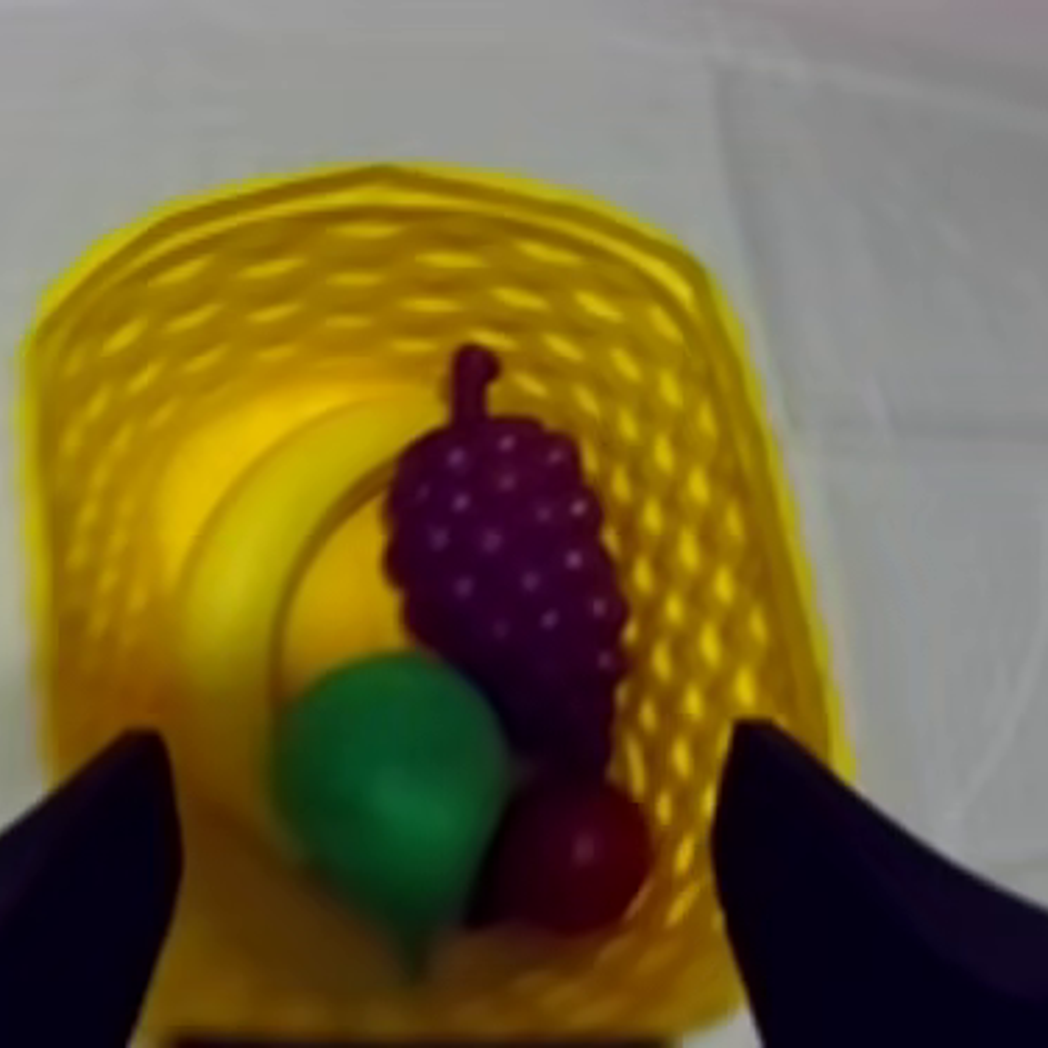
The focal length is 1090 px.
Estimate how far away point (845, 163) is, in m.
0.431
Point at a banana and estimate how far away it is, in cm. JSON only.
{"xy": [238, 558], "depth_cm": 30.1}
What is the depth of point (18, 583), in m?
0.308
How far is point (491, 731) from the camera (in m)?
0.276
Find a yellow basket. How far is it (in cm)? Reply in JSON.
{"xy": [358, 249], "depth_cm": 27.8}
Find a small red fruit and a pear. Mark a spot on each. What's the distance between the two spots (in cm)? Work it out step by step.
Small red fruit: at (578, 854), depth ≈ 25.3 cm
Pear: at (386, 784), depth ≈ 25.4 cm
Gap across the image ≈ 4.9 cm
Depth gap = 25.4 − 25.3 = 0.1 cm
Distance = √(gap across the image² + depth gap²) = √(4.9² + 0.1²) = 4.9 cm
